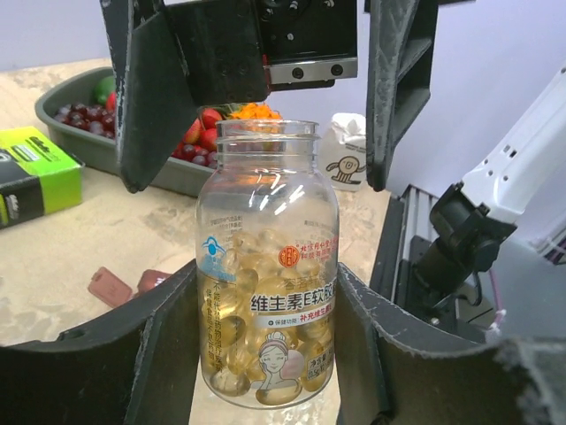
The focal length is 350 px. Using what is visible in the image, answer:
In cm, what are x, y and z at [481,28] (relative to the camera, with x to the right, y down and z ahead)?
(32.0, -30.9, 56.5)

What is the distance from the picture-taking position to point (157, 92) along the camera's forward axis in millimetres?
146

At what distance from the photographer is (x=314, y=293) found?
0.352 feet

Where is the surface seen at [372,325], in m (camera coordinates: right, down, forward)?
(0.020, 0.027, 0.083)

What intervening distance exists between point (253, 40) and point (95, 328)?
140mm

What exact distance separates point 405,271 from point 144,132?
45.2 centimetres

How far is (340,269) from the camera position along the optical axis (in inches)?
4.95

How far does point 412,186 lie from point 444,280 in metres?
0.32

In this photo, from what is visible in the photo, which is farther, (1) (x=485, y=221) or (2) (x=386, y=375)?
(1) (x=485, y=221)

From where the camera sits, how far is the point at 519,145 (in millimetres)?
365

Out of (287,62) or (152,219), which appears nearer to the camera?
(287,62)

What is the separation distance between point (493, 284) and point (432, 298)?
0.15 meters

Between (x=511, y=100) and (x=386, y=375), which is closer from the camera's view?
(x=386, y=375)

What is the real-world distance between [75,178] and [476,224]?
458 mm

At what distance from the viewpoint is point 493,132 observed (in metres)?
0.64

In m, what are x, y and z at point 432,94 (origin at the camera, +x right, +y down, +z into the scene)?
(0.269, -0.226, 0.640)

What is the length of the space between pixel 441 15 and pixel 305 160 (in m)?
0.61

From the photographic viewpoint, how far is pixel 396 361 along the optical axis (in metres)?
0.07

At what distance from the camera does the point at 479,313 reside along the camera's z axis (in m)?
0.48

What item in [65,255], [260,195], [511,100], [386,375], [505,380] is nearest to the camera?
[505,380]

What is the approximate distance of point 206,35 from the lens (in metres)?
0.16

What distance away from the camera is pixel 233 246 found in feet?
0.34

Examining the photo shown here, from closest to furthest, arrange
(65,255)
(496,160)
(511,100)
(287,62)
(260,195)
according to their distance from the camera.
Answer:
(260,195), (287,62), (65,255), (496,160), (511,100)
